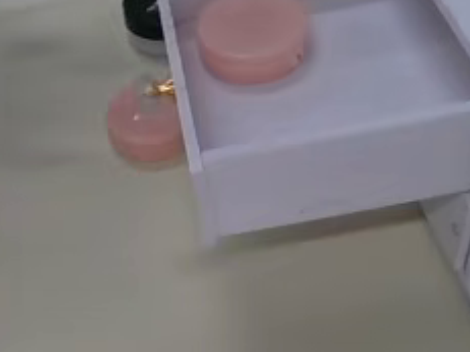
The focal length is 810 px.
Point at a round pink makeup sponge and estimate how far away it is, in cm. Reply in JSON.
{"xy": [251, 29], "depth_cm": 37.5}
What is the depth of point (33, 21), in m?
0.533
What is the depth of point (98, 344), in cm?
37.5
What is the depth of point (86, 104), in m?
0.477
